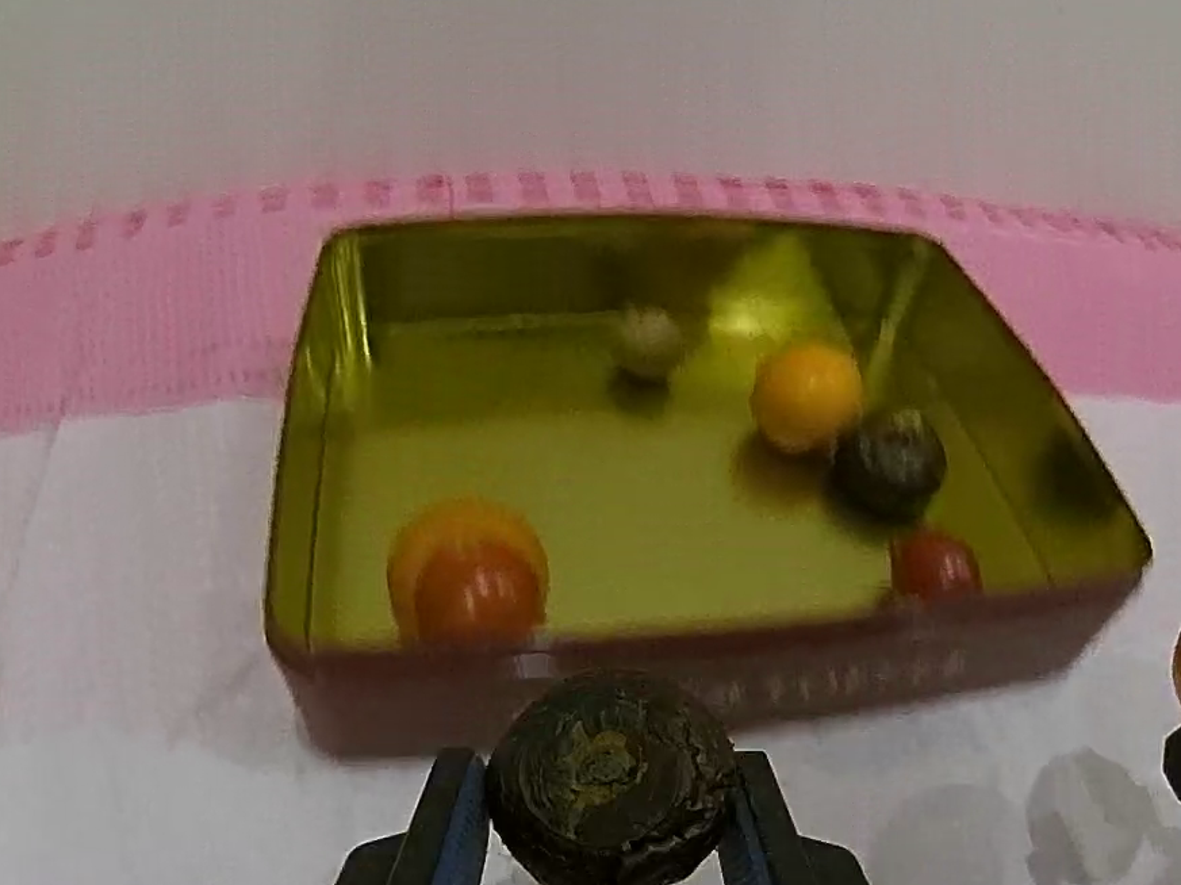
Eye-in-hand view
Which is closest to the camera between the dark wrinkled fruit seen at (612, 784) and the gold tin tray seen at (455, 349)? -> The dark wrinkled fruit
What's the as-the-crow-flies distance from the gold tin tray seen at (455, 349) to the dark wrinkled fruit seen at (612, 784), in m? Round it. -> Approx. 0.23 m
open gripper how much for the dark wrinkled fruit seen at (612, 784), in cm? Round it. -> Approx. 3 cm
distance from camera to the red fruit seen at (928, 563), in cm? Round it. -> Approx. 22 cm
